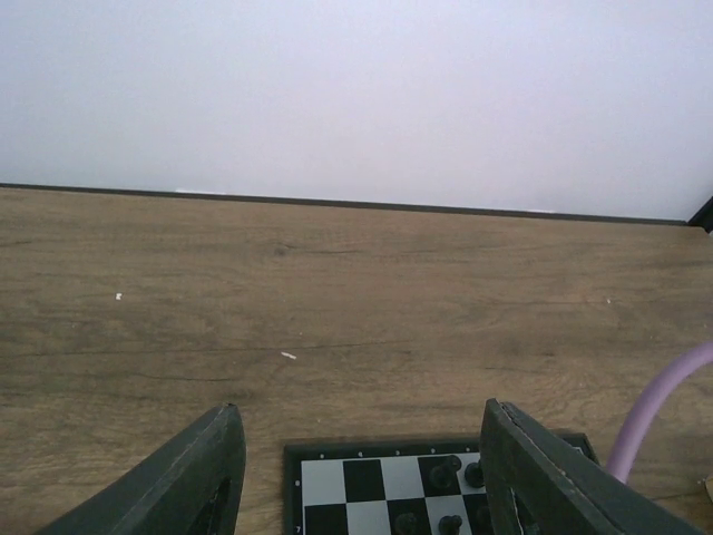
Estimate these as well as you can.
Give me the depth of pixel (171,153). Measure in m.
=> around 0.545 meters
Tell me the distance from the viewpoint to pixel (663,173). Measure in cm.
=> around 70.4 centimeters
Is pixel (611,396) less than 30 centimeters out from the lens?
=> no
